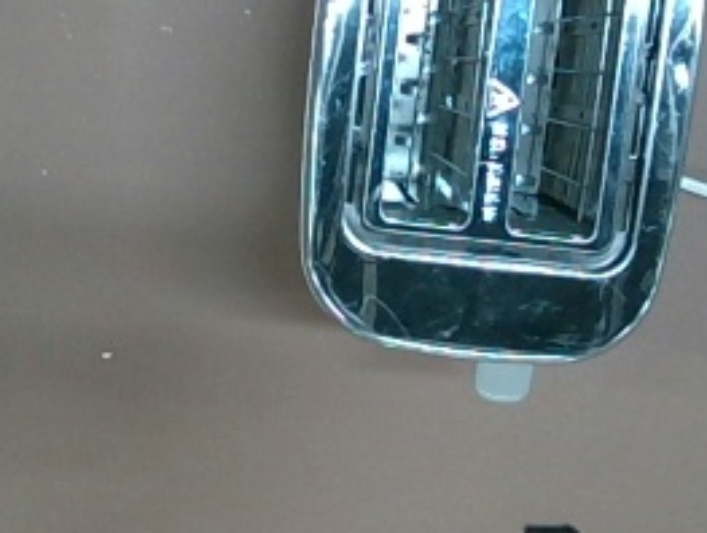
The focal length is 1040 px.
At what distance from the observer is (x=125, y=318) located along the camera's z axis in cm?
61.3

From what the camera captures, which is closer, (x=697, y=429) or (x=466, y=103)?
(x=466, y=103)

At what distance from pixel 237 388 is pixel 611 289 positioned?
26.4 cm

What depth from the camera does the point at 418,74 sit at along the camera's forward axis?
0.46 metres

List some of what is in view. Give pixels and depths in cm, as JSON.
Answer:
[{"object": "toaster", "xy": [509, 84], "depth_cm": 42.0}]

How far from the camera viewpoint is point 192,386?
622 mm

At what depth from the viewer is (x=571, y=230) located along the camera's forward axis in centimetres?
44.5

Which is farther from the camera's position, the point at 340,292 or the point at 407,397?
the point at 407,397

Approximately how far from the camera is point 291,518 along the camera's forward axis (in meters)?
0.64

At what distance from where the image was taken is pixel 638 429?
0.64 metres

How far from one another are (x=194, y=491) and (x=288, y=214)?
17.8cm

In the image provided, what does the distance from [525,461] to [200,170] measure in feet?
0.85

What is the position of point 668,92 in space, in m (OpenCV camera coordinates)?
(0.127, -0.071, 0.424)

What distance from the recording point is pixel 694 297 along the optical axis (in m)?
0.62

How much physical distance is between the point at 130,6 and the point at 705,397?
40.6 cm

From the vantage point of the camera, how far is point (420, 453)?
636mm

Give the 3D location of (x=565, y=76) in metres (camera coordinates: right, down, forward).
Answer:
(0.098, -0.088, 0.483)

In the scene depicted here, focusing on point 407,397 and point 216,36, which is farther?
point 407,397
